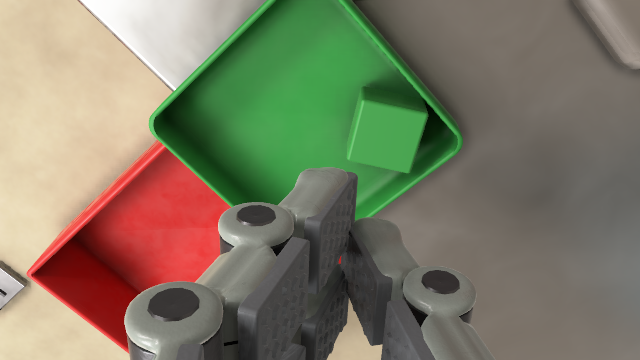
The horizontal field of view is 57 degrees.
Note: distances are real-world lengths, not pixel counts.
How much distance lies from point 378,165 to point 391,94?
40 mm

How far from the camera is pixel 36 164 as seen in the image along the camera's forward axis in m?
1.408

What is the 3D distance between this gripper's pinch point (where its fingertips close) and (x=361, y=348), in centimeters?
152.8

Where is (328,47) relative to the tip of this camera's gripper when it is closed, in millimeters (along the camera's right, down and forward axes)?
(-2, -94, 184)

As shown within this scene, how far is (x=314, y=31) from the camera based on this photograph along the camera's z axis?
32.5 cm

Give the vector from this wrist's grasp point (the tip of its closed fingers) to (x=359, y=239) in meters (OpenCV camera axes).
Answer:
(0.003, -0.006, -0.007)

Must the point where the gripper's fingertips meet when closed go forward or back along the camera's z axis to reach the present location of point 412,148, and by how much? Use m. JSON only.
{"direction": "forward", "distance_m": 0.179}

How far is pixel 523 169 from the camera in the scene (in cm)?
35.8

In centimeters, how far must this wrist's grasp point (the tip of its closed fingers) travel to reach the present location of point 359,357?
155.0

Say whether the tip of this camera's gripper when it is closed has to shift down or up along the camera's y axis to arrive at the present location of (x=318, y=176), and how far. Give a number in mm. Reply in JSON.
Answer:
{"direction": "up", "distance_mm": 21}

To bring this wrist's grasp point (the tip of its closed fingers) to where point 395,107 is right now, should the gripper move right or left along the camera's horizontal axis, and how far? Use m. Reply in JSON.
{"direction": "right", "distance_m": 0.034}

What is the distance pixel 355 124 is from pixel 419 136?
0.035m

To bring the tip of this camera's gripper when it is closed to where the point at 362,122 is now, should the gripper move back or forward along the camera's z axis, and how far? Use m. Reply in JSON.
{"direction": "forward", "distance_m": 0.174}

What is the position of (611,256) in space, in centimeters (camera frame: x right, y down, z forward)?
(18.8, 4.9, 38.1)

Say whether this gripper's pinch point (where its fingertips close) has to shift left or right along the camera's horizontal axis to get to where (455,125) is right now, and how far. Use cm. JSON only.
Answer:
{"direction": "right", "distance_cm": 6.8}

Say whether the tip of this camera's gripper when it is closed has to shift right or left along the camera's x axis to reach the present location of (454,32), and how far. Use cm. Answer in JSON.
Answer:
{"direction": "right", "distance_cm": 6.7}

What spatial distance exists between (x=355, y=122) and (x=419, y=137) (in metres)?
0.036

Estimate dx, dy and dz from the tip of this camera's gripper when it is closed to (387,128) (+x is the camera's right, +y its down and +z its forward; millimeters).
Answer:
(30, -48, 175)

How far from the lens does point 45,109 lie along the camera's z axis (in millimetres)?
1344

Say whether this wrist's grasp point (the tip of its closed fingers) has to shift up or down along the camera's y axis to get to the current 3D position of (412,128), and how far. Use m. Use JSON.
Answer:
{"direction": "up", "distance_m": 0.048}
